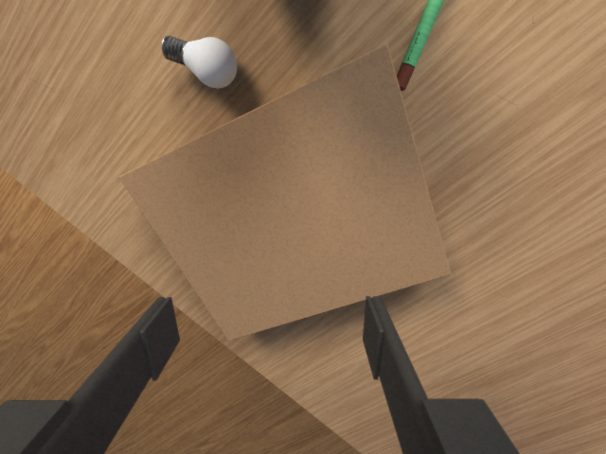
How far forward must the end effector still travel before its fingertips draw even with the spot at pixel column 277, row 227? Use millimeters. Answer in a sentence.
Ignoring sideways offset, the spot at pixel column 277, row 227 is ahead of the fingertips along the gripper's axis by 79 millimeters.
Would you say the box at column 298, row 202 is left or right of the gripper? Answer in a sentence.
The box at column 298, row 202 is positioned to the gripper's right.
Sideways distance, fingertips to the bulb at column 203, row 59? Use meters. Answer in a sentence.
I need to move sideways to line up with the bulb at column 203, row 59, and the move is 0.044 meters to the left.
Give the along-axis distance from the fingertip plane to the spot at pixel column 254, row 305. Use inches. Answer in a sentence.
The fingertips would draw even with the spot at pixel column 254, row 305 after a forward move of 3.3 inches.
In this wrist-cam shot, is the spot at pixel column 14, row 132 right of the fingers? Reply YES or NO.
NO
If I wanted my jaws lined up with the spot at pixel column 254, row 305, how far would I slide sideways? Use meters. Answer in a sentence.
The off-center distance of the spot at pixel column 254, row 305 from the gripper centerline is 0.025 meters to the left.
